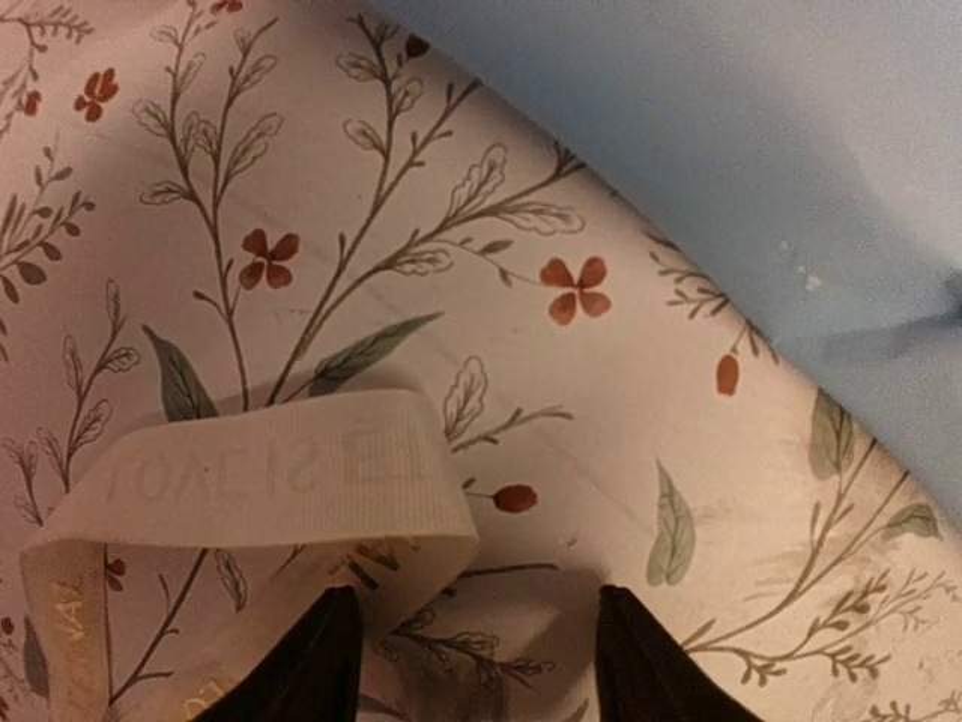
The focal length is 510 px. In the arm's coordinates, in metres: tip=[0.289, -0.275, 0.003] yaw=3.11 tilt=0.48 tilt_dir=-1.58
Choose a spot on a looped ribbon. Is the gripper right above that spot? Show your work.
Looped ribbon: at (346, 474)
Going straight down, the gripper lands at: (478, 610)
Gap right in the picture ≈ -0.024 m
Gap up in the picture ≈ 0.029 m
Picture right, in the arm's axes = (cos(yaw), sin(yaw)) = (cos(3.11), sin(3.11)) = (-1.000, 0.032)
Picture up, in the arm's axes = (-sin(yaw), cos(yaw)) = (-0.032, -1.000)
Move = gap right * picture right + gap up * picture up = -0.024 * (-1.000, 0.032) + 0.029 * (-0.032, -1.000) = (0.023, -0.030) m
New position = tip + move = (0.289, -0.275) + (0.023, -0.030) = (0.312, -0.305) m
Distance to move = sqrt(0.023^2 + (-0.030)^2) = 0.038 m
Lined up (within 0.02 m)? 0.038 >= 0.02, so no
